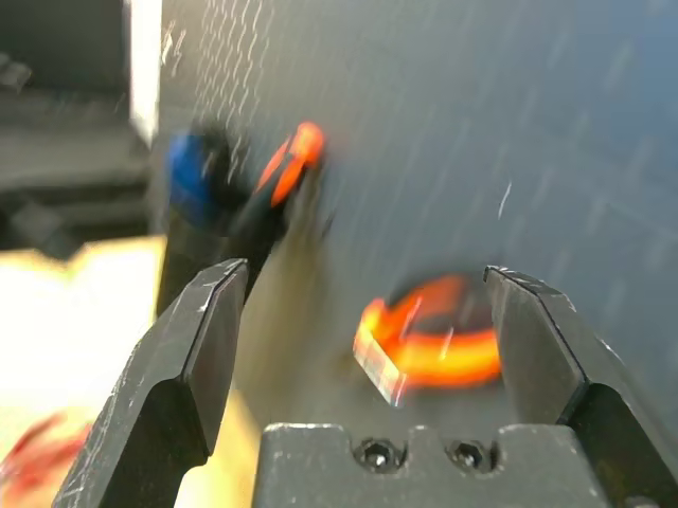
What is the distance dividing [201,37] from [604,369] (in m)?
0.507

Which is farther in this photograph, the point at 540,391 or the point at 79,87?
the point at 79,87

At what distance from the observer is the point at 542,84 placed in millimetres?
177

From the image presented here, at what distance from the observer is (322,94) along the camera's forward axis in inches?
11.80

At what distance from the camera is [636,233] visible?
15.5 centimetres

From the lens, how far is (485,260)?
8.17 inches

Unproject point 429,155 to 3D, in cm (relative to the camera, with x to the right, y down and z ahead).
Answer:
(5.5, -5.5, 22.9)

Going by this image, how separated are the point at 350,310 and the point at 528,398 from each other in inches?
8.13

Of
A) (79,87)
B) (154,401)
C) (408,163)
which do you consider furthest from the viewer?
(79,87)

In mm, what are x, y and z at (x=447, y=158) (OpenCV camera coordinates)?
(62, -51, 220)

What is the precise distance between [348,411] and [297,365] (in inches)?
2.87

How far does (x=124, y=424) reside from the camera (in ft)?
0.222

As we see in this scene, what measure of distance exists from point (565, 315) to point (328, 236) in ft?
0.747

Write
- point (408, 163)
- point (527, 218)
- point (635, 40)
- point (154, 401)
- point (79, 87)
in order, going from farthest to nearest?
point (79, 87) > point (408, 163) > point (527, 218) > point (635, 40) > point (154, 401)

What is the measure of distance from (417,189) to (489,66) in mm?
72

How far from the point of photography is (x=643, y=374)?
0.157 metres

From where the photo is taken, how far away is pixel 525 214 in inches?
7.42

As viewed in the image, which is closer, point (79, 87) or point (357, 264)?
point (357, 264)

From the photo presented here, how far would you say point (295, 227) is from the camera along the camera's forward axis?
348 millimetres

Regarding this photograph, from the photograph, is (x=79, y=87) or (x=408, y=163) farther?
(x=79, y=87)

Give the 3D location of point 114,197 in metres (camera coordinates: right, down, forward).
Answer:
(-0.509, -0.137, 0.987)

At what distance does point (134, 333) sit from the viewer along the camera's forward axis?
1.859 ft

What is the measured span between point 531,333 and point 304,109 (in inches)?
10.42
